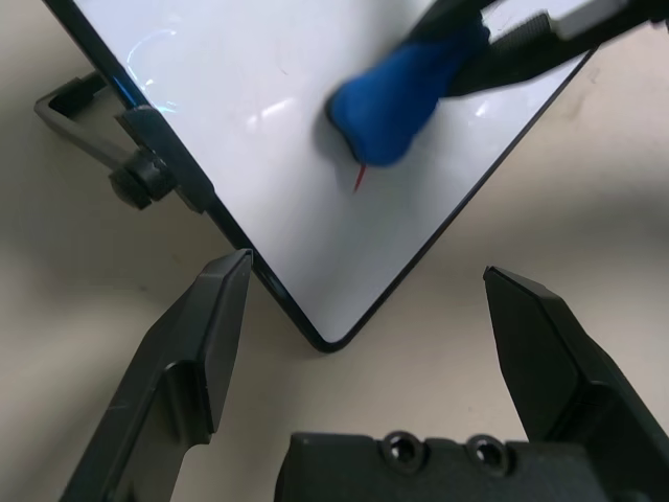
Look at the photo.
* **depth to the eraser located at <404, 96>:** 166 mm
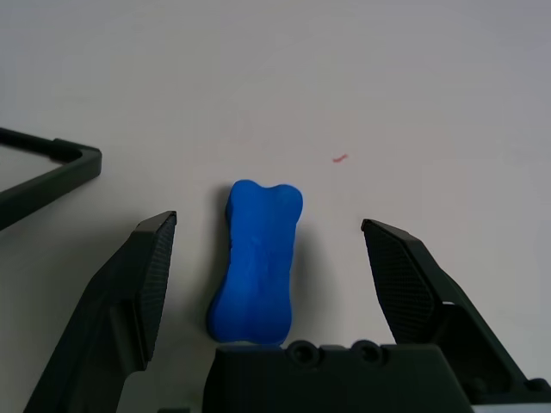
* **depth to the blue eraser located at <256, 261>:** 145 mm
